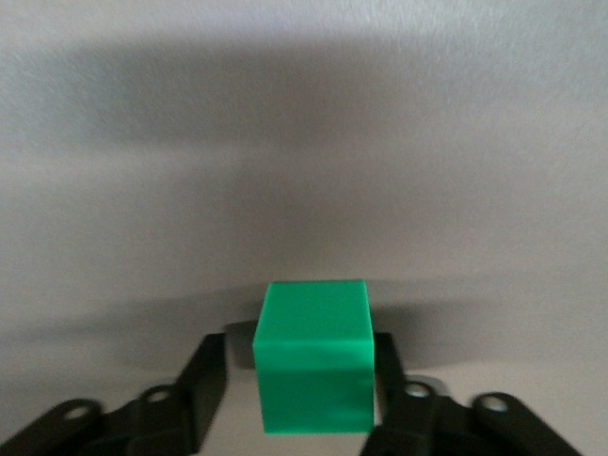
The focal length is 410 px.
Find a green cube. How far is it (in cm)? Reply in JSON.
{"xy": [315, 349], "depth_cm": 11.6}
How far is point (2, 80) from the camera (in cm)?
12.4
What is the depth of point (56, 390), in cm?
16.4
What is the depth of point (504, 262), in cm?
14.1
